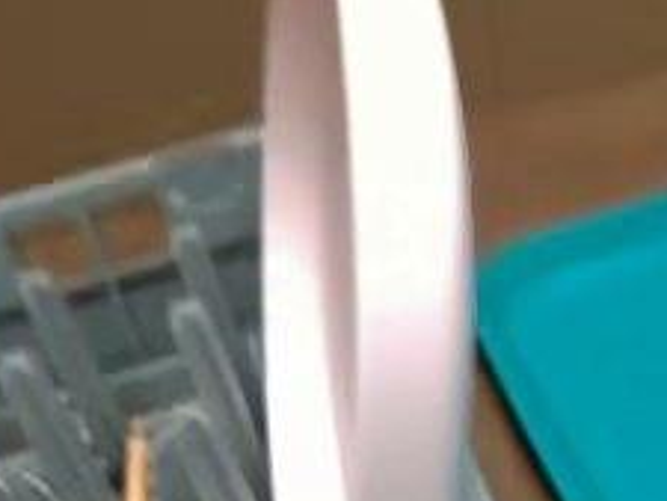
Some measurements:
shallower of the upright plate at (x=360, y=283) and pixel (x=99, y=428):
the upright plate at (x=360, y=283)
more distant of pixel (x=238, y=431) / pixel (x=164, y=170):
pixel (x=164, y=170)
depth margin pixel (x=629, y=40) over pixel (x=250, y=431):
29.2 centimeters
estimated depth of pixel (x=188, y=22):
56.1 centimeters
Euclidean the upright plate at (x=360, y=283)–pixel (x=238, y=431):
17.1 centimeters
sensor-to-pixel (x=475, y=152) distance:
56.0 centimeters
